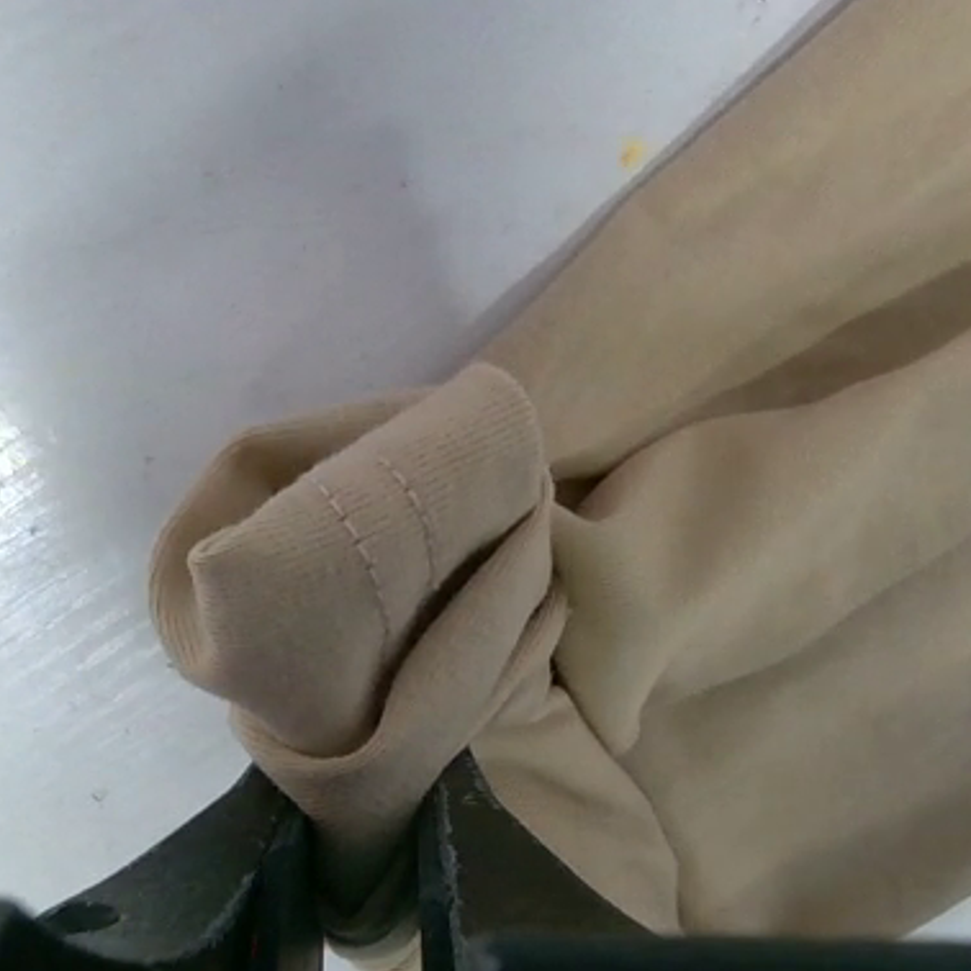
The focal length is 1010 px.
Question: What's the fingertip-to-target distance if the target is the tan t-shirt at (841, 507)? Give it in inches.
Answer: 3.1 inches, roughly.

